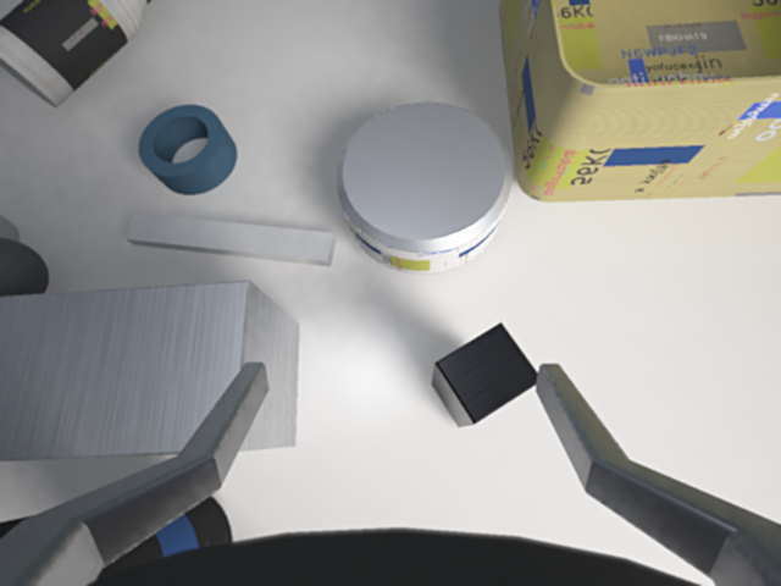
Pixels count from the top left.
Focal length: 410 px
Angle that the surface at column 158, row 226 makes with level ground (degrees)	0
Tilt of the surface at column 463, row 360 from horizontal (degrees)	0
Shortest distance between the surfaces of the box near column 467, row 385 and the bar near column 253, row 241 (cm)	8.1
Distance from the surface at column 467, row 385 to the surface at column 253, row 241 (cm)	14.4
